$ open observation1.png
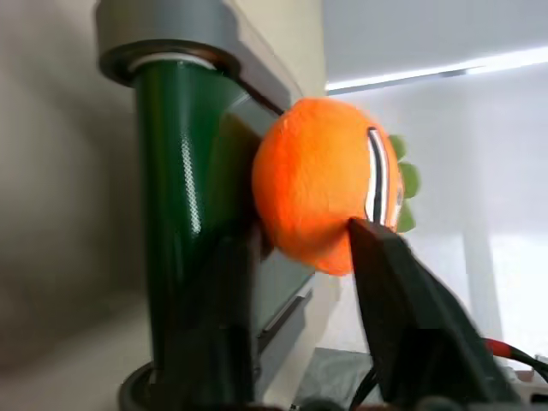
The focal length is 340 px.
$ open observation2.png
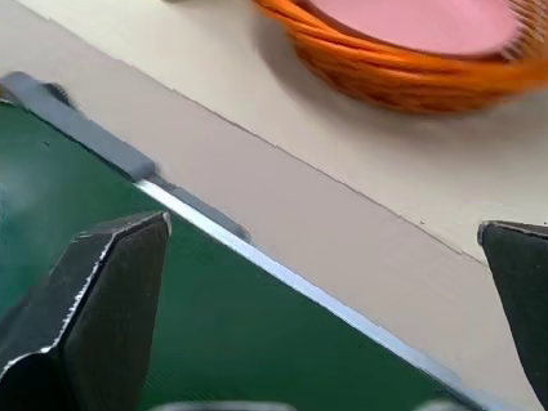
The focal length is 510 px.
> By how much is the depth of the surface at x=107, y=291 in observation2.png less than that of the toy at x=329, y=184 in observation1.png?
31 millimeters
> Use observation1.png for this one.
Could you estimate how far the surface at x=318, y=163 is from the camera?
98 millimeters
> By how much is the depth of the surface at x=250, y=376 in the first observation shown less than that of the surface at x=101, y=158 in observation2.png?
121 millimeters
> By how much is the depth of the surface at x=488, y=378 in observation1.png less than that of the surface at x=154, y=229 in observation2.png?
31 millimeters
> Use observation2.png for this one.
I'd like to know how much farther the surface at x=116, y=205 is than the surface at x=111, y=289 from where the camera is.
103 millimeters
